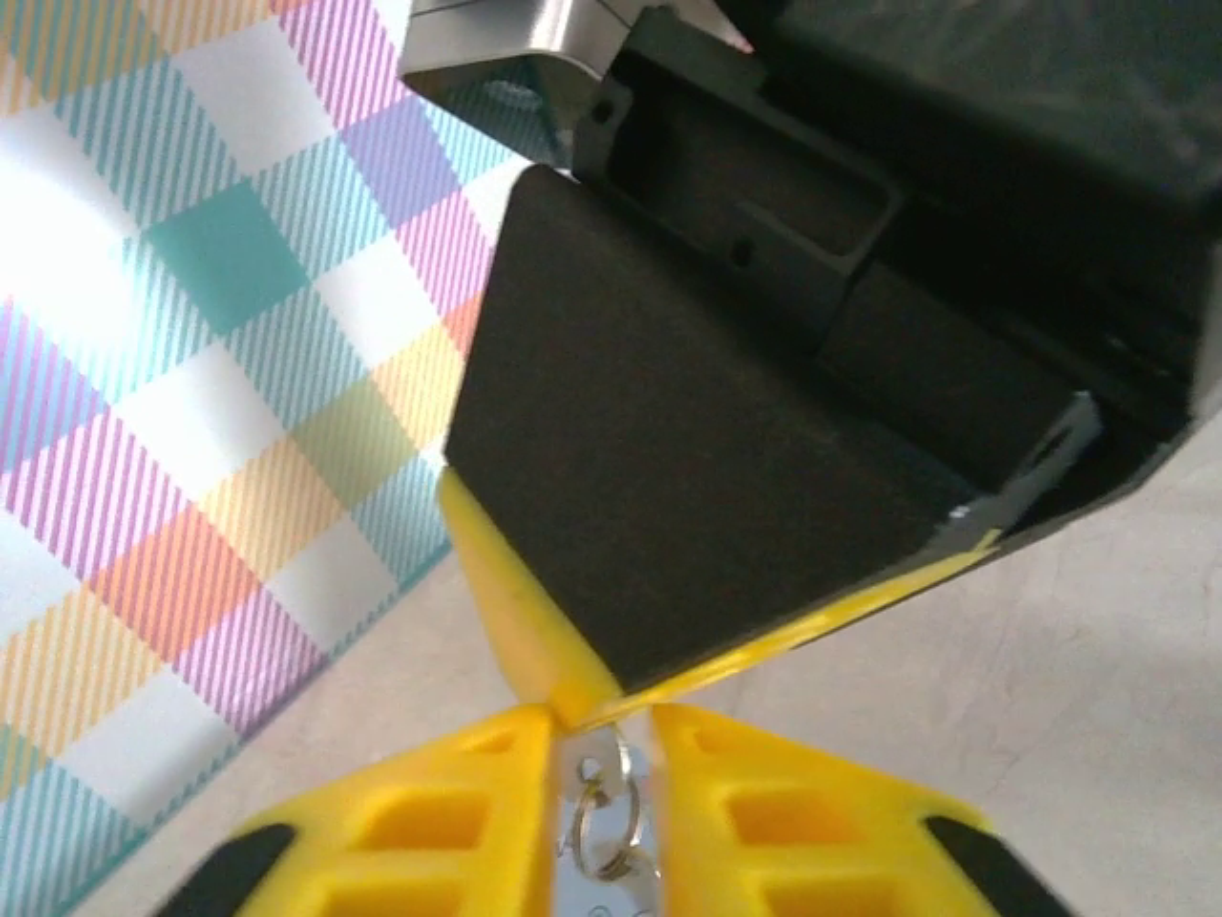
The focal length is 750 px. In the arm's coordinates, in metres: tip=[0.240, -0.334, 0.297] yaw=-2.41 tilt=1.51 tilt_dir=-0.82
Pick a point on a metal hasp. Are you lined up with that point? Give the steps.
Metal hasp: pixel (516, 67)
Going straight down, the gripper lands at: (606, 744)
Gap right in the picture ≈ 0.013 m, ignoring height (the point only appears left of the landing spot because of the viewpoint)
Gap up in the picture ≈ 0.072 m
Picture right, in the arm's axes = (cos(yaw), sin(yaw)) = (cos(-2.41), sin(-2.41)) = (-0.744, -0.668)
Picture up, in the arm's axes = (-sin(yaw), cos(yaw)) = (0.668, -0.744)
Move = gap right · picture right + gap up · picture up = 0.013 · (-0.744, -0.668) + 0.072 · (0.668, -0.744) = (0.038, -0.062) m
New position = tip + move = (0.240, -0.334) + (0.038, -0.062) = (0.278, -0.396) m
Distance to move = √(0.038² + (-0.062)²) = 0.073 m
Lined up (within 0.02 m)? 0.073 ≥ 0.02, so no
